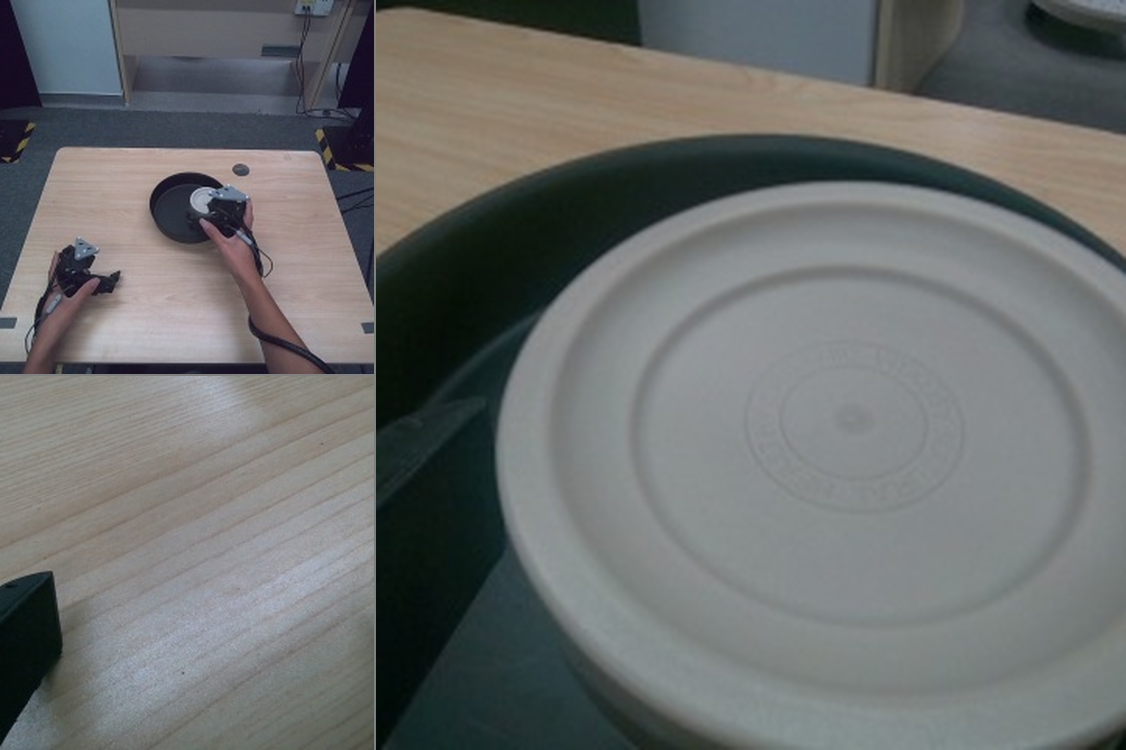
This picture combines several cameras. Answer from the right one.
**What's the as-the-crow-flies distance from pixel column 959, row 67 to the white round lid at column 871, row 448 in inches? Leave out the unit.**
72.8

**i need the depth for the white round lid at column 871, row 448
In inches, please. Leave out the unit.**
3.0

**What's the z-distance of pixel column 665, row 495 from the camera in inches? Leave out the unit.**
2.9

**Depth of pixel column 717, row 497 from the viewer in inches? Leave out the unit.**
2.9

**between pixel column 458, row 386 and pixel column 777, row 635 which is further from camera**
pixel column 458, row 386

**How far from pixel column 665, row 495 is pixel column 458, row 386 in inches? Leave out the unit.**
5.6

